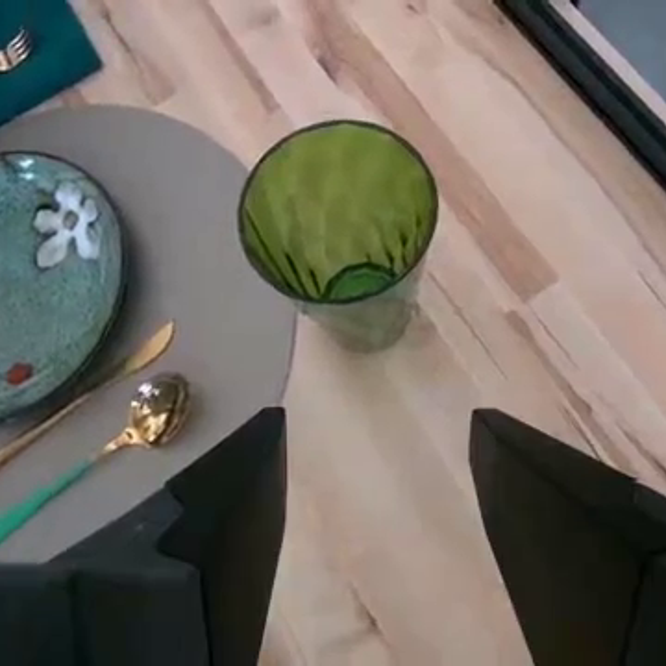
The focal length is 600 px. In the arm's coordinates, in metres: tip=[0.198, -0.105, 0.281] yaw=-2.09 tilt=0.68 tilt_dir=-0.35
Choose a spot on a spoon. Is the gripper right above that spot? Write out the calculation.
Spoon: pixel (158, 409)
Spot straight below the gripper: (406, 502)
Offset right in the image ~ -0.161 m
Offset up in the image ~ 0.059 m
Image right, in the arm's axes = (cos(yaw), sin(yaw)) = (cos(-2.09), sin(-2.09)) = (-0.496, -0.868)
Image up, in the arm's axes = (-sin(yaw), cos(yaw)) = (0.868, -0.496)
Move = offset right * image right + offset up * image up = -0.161 * (-0.496, -0.868) + 0.059 * (0.868, -0.496) = (0.131, 0.110) m
Target = tip + move = (0.198, -0.105) + (0.131, 0.110) = (0.329, 0.005) m
Length of the move = sqrt(0.131**2 + 0.110**2) = 0.171 m
Lined up (within 0.02 m)? 0.171 >= 0.02, so no
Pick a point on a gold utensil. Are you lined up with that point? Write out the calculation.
Gold utensil: pixel (121, 370)
Spot straight below the gripper: (406, 502)
Offset right in the image ~ -0.201 m
Offset up in the image ~ 0.091 m
Image right, in the arm's axes = (cos(yaw), sin(yaw)) = (cos(-2.09), sin(-2.09)) = (-0.496, -0.868)
Image up, in the arm's axes = (-sin(yaw), cos(yaw)) = (0.868, -0.496)
Move = offset right * image right + offset up * image up = -0.201 * (-0.496, -0.868) + 0.091 * (0.868, -0.496) = (0.179, 0.129) m
Target = tip + move = (0.198, -0.105) + (0.179, 0.129) = (0.377, 0.024) m
Length of the move = sqrt(0.179**2 + 0.129**2) = 0.221 m
Lined up (within 0.02 m)? 0.221 >= 0.02, so no
